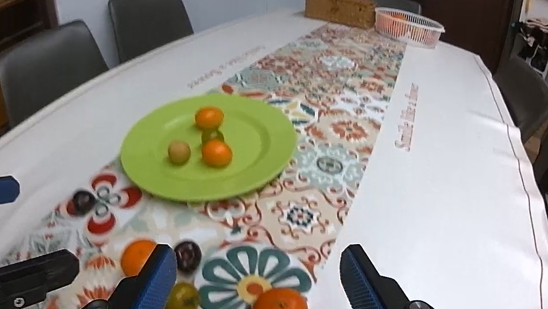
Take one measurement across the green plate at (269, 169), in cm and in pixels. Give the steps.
Actual size ≈ 21.8 cm
Edge pixels: (119, 158), (297, 136)
Apparent size = √((297 − 119)² + (158 − 136)²) = 179 px
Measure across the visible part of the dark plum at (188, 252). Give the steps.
Actual size ≈ 2.8 cm
Edge pixels: (186, 240), (192, 273)
Apparent size = √((192 − 186)² + (273 − 240)²) = 34 px
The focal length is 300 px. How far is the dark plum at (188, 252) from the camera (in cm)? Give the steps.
Distance from the camera = focal length × actual size / apparent size = 300 × 2.8 / 34 = 24.7 cm
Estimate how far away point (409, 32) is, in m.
0.830
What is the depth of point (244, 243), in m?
0.267
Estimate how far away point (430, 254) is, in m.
0.250
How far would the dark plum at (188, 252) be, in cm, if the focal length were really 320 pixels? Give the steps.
Distance from the camera = focal length × actual size / apparent size = 320 × 2.8 / 34 = 26.4 cm
